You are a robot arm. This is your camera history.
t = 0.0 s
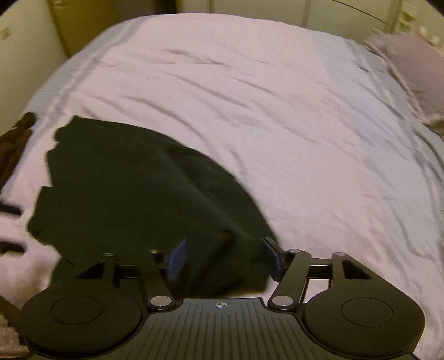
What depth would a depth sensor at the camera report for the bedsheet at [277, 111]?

Roughly 0.43 m

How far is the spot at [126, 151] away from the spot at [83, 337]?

Roughly 0.39 m

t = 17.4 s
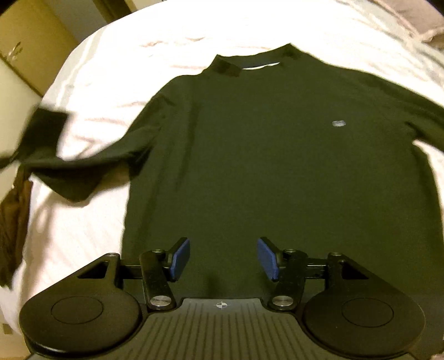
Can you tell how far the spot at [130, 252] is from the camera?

Roughly 0.26 m

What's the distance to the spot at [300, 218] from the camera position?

Roughly 0.22 m

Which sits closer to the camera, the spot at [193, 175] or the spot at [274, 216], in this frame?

The spot at [274, 216]

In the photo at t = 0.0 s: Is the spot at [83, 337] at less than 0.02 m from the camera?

Nope

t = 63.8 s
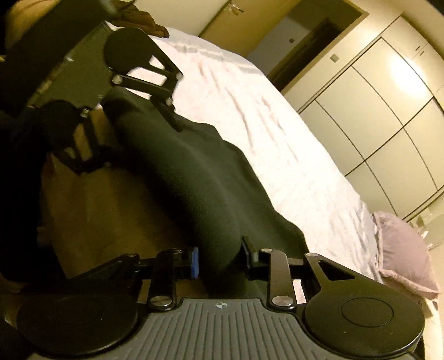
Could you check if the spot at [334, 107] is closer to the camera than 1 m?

Nope

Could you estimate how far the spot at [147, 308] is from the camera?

Roughly 0.06 m

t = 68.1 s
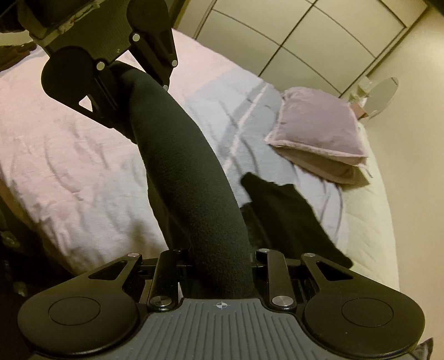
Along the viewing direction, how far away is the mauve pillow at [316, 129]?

Roughly 0.84 m

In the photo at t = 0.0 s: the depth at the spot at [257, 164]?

Roughly 0.36 m

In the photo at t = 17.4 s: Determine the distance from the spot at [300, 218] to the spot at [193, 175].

Roughly 0.15 m

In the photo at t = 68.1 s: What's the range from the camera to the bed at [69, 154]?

Roughly 0.48 m

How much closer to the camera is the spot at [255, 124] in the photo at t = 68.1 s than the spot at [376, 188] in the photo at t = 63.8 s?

0.75 m

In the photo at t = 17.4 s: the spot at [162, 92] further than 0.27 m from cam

Yep

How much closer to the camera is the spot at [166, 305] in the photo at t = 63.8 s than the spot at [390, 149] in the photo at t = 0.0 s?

0.33 m

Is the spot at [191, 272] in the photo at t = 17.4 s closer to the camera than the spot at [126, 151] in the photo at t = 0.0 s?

Yep

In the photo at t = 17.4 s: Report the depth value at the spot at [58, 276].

Roughly 0.29 m

